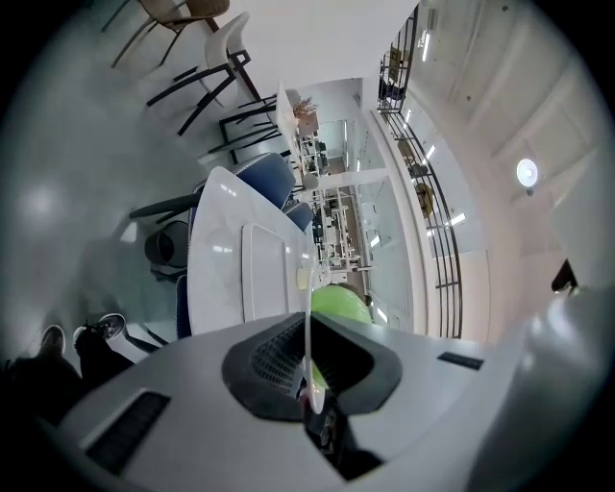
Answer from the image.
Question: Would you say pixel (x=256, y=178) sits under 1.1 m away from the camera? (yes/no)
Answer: yes

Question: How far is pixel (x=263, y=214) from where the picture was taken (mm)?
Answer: 552 mm

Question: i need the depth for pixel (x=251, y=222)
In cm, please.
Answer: 46.4 cm

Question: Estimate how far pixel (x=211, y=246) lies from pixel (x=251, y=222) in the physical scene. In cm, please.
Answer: 17.8 cm

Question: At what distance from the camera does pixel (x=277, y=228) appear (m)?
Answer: 0.698 m

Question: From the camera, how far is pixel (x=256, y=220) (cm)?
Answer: 49.2 cm

